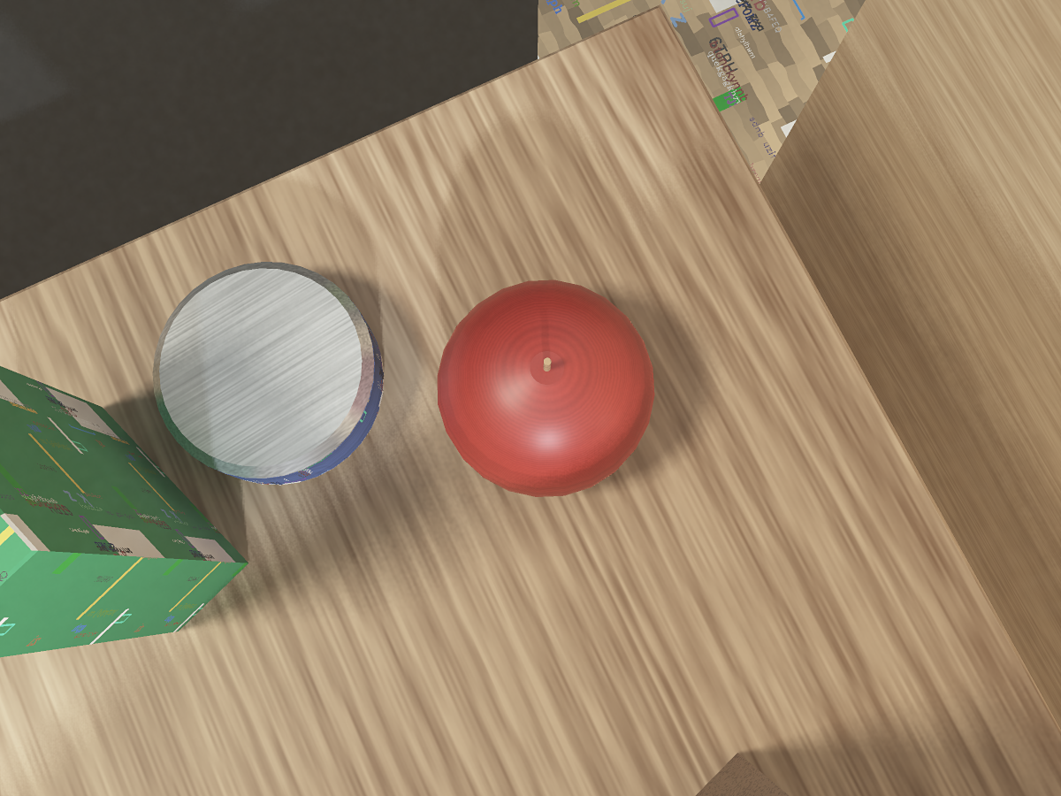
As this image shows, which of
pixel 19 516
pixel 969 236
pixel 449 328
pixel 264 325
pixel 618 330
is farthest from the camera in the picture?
pixel 969 236

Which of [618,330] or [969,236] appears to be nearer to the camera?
[618,330]

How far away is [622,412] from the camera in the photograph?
0.351 m

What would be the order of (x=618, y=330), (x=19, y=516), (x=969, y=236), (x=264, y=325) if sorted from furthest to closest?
(x=969, y=236) → (x=264, y=325) → (x=618, y=330) → (x=19, y=516)

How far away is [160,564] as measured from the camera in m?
0.313

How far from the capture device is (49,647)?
290 mm

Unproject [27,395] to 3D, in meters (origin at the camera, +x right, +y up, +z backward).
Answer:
(-0.166, 0.001, -0.334)

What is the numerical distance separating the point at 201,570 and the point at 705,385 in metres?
0.209

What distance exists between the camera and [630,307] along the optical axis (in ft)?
1.389

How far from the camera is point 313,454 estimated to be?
1.242ft

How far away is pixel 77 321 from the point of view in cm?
42.3

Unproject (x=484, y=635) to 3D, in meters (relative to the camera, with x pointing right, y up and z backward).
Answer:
(-0.018, -0.094, -0.400)

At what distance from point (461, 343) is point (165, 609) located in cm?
14.2

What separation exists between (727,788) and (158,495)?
23.3 centimetres

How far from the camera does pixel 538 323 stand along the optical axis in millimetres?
347

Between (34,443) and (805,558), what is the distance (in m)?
0.283

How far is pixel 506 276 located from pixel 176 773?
0.237m

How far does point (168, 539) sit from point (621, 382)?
6.31 inches

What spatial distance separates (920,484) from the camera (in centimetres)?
41.0

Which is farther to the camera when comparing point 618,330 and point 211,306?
point 211,306

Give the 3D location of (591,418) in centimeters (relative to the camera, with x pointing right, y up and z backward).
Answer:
(2.1, -0.7, -34.5)

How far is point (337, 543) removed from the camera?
1.332 feet

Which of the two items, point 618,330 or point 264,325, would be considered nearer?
point 618,330
